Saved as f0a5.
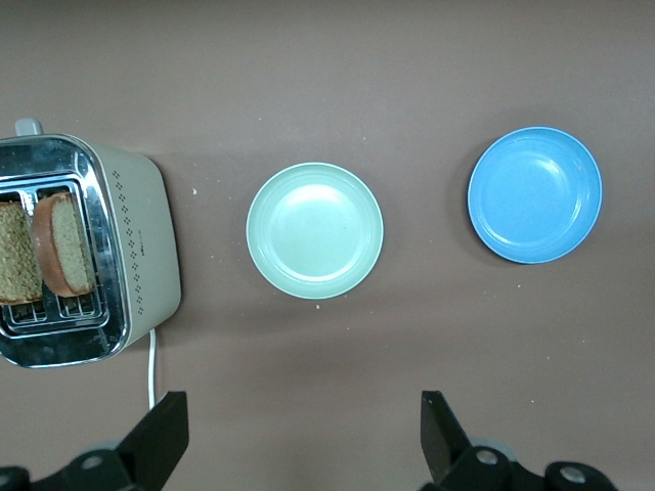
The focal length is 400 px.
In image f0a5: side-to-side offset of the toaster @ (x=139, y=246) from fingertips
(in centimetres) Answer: Left by 21.7 centimeters.
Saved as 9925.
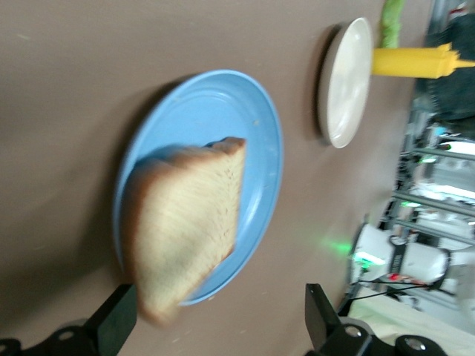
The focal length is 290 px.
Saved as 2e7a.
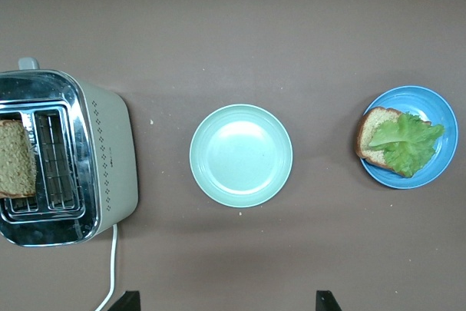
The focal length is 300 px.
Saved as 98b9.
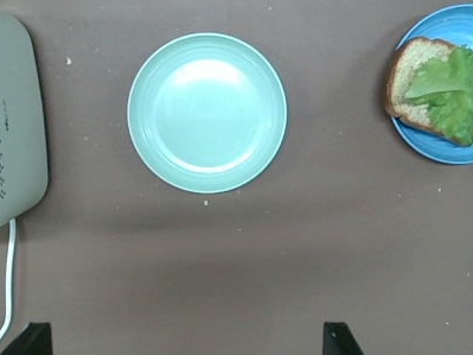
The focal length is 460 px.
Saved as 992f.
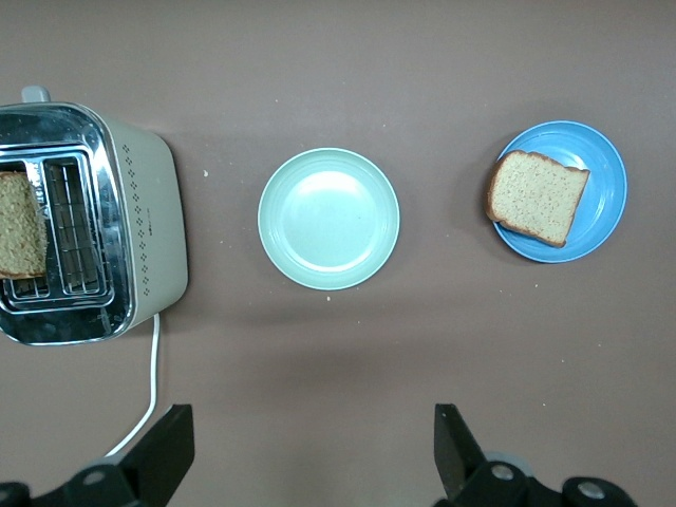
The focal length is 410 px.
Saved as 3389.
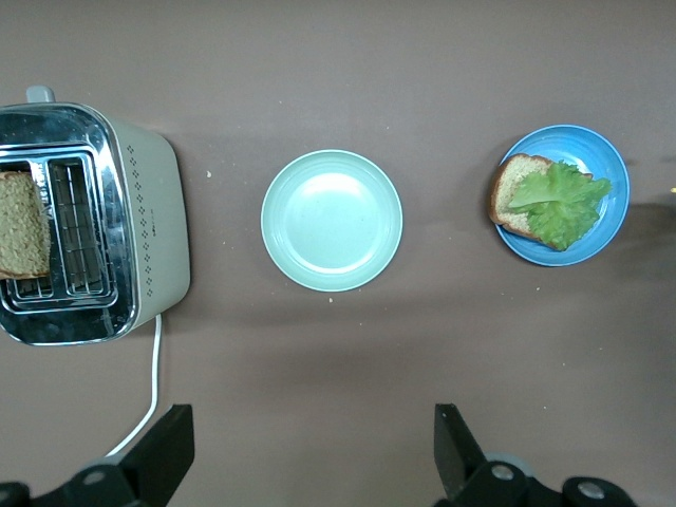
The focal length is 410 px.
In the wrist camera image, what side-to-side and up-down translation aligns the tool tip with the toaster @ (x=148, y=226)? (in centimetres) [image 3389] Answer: Left by 20.7 centimeters, up by 7.1 centimeters.
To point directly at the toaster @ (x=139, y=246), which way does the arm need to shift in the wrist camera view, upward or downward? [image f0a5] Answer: Up.
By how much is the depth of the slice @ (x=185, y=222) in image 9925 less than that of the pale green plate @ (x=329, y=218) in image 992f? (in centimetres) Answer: 38.9 centimeters.
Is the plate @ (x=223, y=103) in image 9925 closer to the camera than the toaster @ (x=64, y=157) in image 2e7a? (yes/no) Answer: Yes.
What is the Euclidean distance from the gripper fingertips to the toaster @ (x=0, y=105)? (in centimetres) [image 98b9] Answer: About 37.9 centimeters.
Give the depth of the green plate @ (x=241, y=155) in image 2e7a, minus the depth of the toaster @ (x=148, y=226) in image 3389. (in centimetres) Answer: 12.8 centimeters.
